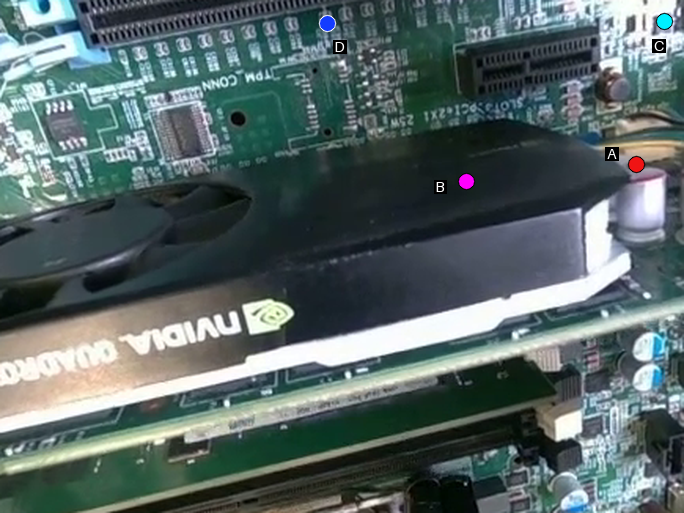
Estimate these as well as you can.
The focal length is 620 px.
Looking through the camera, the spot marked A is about 8.6 cm away.
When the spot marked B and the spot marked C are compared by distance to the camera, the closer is the spot marked B.
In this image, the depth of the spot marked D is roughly 11.9 cm.
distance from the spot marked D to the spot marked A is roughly 6.3 cm
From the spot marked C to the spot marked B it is 8.1 cm.
